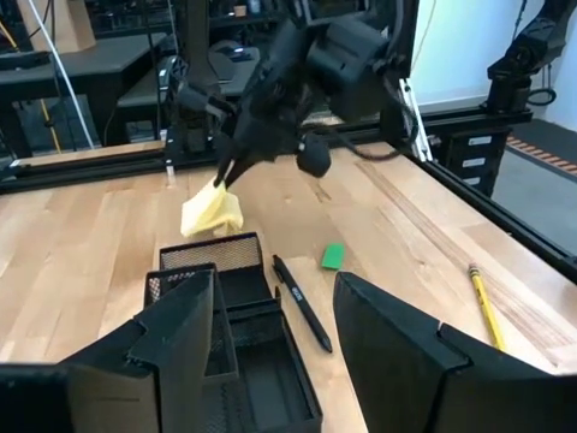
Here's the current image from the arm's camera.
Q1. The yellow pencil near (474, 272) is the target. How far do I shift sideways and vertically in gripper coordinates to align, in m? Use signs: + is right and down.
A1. 0.232, 0.131

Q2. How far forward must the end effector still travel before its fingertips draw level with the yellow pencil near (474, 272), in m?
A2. 0.262

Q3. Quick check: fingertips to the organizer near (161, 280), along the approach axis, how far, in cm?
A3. 16.1

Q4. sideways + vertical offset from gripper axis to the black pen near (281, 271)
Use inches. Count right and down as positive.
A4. 1.4, 5.6

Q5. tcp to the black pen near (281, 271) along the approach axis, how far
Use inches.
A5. 11.3

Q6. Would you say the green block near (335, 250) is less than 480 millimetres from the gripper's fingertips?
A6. Yes

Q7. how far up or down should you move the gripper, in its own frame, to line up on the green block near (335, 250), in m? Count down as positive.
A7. 0.130

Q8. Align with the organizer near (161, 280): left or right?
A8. left

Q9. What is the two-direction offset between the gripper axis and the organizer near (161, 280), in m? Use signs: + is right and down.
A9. -0.068, 0.085

